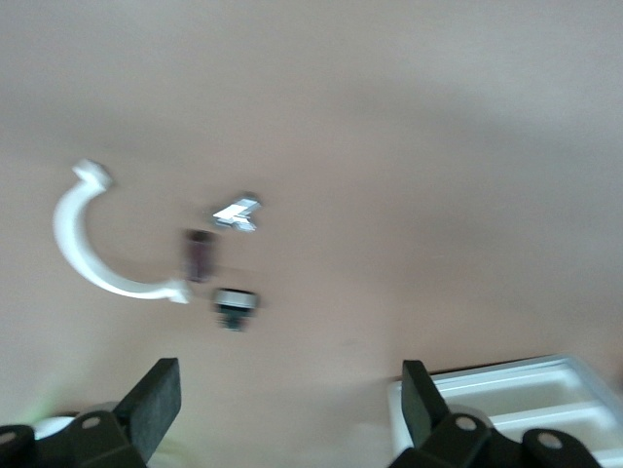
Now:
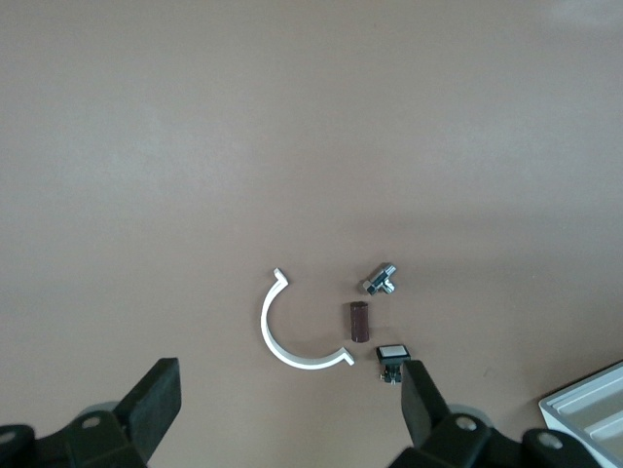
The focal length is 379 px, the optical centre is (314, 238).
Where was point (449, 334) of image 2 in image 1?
[313, 295]
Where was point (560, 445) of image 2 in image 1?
on the gripper
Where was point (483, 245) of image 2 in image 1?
[385, 203]
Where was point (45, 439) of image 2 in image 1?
on the gripper
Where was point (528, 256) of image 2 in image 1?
[438, 232]
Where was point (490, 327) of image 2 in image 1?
[365, 298]
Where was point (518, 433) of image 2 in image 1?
[364, 401]
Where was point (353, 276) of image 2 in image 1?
[203, 198]
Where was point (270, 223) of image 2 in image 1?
[85, 94]
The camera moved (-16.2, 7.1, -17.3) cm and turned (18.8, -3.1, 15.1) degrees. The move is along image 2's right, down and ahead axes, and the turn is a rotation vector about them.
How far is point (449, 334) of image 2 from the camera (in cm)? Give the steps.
In image 1: (313, 295)
Lens distortion: small
Without the rotation = (313, 295) rotated by (-18.8, 3.1, -15.1) degrees = (369, 428)
Shift in y = 428 − 334 = 94 px
Pixels from centre = 428 − 238 = 190 px
Depth = (focal length × move down − pixels from centre × move ahead) / shift = (379 × 7.1 − 190 × (-17.3)) / 94 = (2690.9 − (-3287)) / 94 = 5977.9 / 94 = 63.6 cm
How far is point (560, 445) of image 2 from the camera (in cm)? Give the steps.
In image 1: it moves with the camera, so can't triangulate
Estimated depth ≈ 9.4 cm
